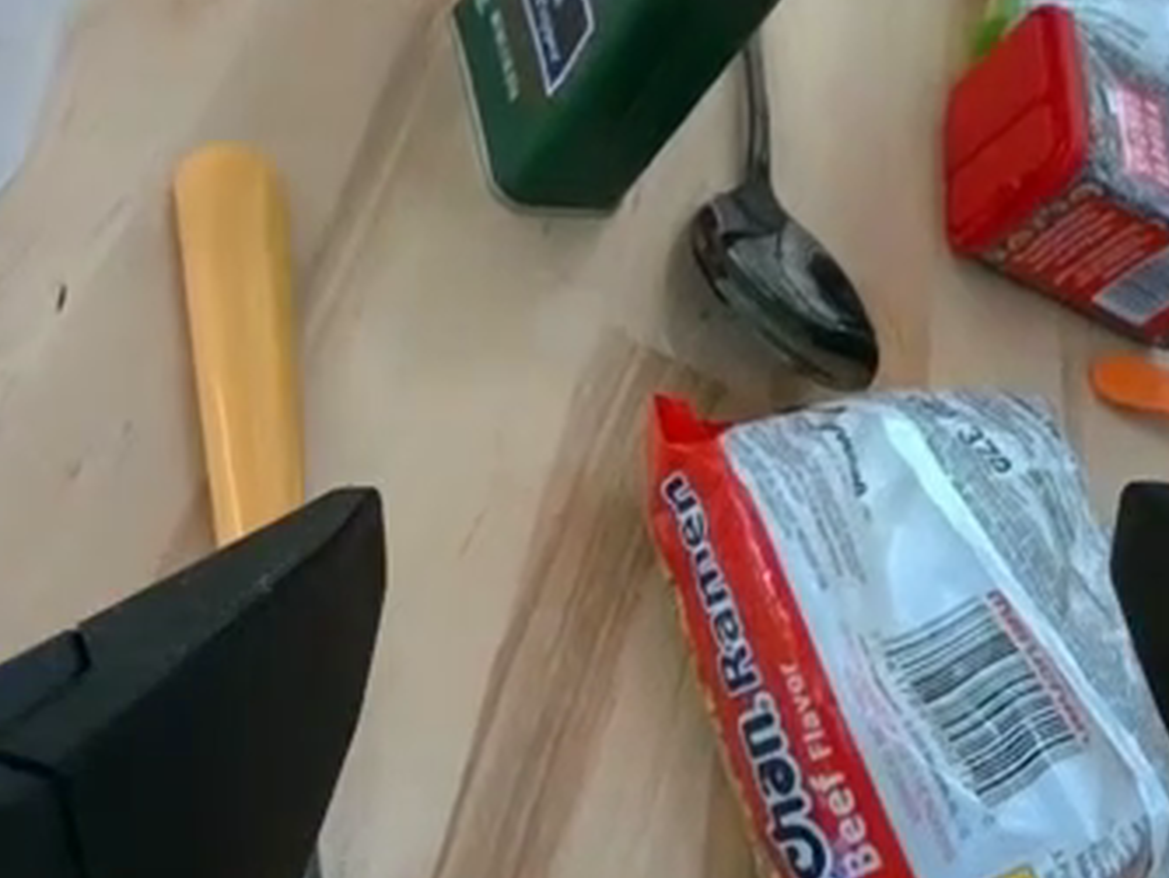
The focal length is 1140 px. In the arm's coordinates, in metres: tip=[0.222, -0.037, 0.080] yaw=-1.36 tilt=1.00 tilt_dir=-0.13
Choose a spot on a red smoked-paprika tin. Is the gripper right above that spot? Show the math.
Red smoked-paprika tin: at (1111, 201)
Going straight down, the gripper lands at: (428, 744)
Gap right in the image ≈ 0.150 m
Gap up in the image ≈ 0.140 m
Image right, in the arm's axes = (cos(yaw), sin(yaw)) = (cos(-1.36), sin(-1.36)) = (0.209, -0.978)
Image up, in the arm's axes = (-sin(yaw), cos(yaw)) = (0.978, 0.209)
Move = gap right × image right + gap up × image up = 0.150 × (0.209, -0.978) + 0.140 × (0.978, 0.209) = (0.168, -0.117) m
New position = tip + move = (0.222, -0.037) + (0.168, -0.117) = (0.390, -0.154) m
Distance to move = √(0.168² + (-0.117)²) = 0.205 m
Lined up (within 0.02 m)? 0.205 ≥ 0.02, so no
